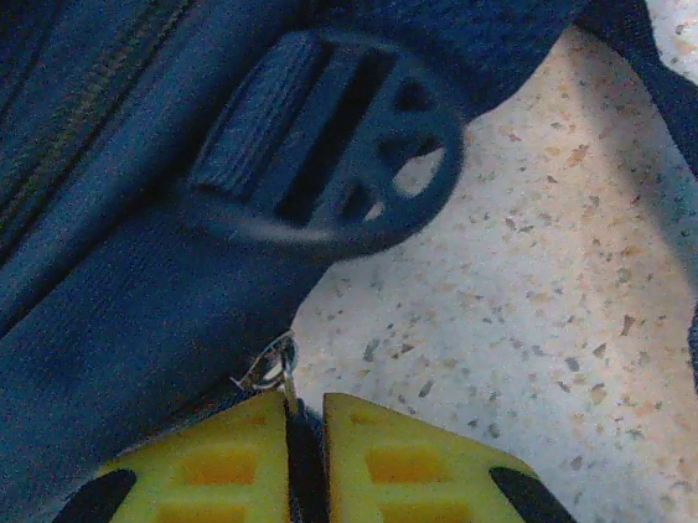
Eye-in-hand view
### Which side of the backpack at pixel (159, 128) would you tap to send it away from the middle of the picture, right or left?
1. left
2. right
2. right

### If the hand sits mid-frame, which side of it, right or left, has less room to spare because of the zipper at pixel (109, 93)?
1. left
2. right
1. left

